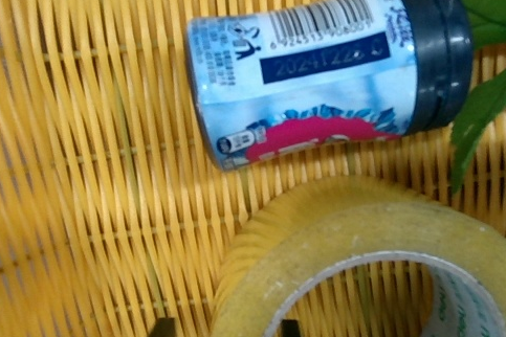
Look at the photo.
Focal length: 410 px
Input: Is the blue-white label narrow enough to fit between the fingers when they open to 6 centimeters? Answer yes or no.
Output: Yes
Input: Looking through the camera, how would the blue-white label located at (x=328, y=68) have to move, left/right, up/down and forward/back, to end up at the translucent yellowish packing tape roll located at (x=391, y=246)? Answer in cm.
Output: 1.9 centimeters to the right, 5.0 centimeters down and 0.6 centimeters forward
